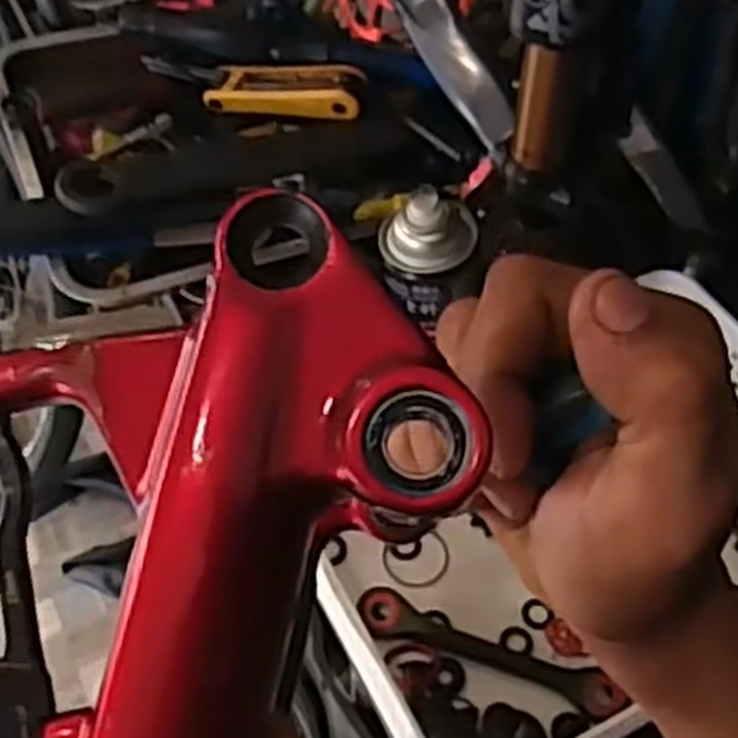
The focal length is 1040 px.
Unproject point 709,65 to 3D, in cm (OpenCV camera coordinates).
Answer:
(25.3, -22.6, 75.7)

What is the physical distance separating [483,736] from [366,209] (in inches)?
15.05

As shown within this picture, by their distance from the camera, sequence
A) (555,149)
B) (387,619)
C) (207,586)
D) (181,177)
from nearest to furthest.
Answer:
(207,586) < (555,149) < (387,619) < (181,177)

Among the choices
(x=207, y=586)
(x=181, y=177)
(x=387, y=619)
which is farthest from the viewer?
(x=181, y=177)

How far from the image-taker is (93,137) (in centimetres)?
83.1

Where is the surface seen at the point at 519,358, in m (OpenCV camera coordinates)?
(0.035, -0.003, 0.240)

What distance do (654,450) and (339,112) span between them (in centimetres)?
63.3

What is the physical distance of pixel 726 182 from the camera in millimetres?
781

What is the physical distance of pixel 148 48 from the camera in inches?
32.95

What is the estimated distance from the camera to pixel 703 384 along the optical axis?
0.212m

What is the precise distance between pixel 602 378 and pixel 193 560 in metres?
0.093

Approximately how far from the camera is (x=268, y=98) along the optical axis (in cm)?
82.9

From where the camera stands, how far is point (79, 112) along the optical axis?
85.4 centimetres

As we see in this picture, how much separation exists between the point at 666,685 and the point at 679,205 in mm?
609

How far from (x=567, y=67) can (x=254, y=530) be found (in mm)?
345

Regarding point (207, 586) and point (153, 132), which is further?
point (153, 132)

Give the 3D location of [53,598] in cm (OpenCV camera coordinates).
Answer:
(-48.6, 35.4, 165.3)

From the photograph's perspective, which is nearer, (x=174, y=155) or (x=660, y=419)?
(x=660, y=419)

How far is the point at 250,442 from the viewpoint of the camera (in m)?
0.211

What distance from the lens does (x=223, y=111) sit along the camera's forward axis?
33.41 inches

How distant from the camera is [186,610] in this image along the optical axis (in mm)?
207

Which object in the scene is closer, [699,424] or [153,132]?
[699,424]

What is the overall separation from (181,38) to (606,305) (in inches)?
27.10
